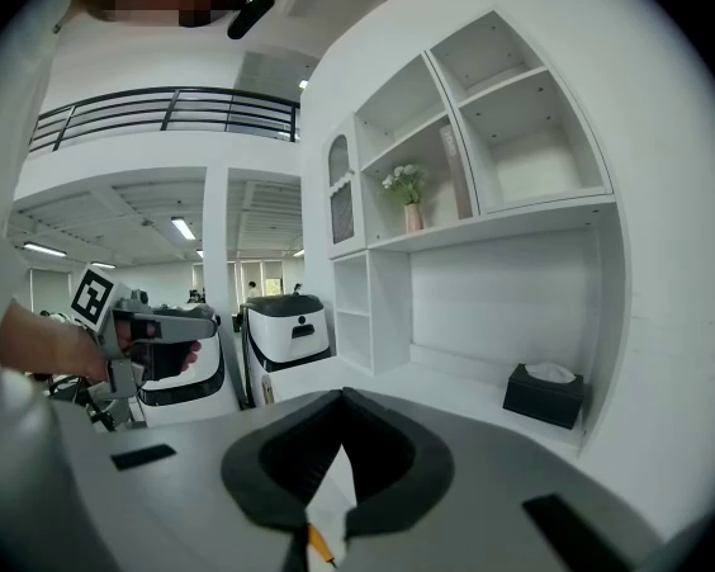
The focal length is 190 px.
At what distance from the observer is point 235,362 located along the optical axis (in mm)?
1455

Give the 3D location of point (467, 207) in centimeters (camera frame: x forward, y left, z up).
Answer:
(41.7, -26.3, 19.0)

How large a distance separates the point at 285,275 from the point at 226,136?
142.62 inches

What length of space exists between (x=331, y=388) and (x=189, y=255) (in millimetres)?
5227

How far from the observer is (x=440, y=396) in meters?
0.54

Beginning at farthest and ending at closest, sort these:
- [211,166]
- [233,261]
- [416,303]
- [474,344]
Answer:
[233,261]
[211,166]
[416,303]
[474,344]

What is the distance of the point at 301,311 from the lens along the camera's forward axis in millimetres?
1200

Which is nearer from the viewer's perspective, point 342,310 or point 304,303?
point 342,310

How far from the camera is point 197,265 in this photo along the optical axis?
4086 mm

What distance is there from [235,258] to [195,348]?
464.8 centimetres

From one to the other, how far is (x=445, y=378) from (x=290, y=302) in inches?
38.50

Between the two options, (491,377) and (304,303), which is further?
(304,303)

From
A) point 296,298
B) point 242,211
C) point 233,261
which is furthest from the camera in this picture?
point 233,261

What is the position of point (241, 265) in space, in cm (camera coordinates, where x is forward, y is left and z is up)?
(408.4, 273.3, 51.5)

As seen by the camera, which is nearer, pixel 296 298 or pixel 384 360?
pixel 384 360

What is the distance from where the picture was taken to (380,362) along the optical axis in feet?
2.44

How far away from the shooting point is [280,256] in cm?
479.7

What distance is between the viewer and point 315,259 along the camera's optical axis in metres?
1.65

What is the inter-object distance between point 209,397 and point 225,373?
0.573 feet

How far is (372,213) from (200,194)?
2.70 metres

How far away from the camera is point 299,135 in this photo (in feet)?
6.38

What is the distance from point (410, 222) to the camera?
674 millimetres

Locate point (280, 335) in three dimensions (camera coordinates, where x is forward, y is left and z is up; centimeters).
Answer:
(108.4, 46.5, -29.9)
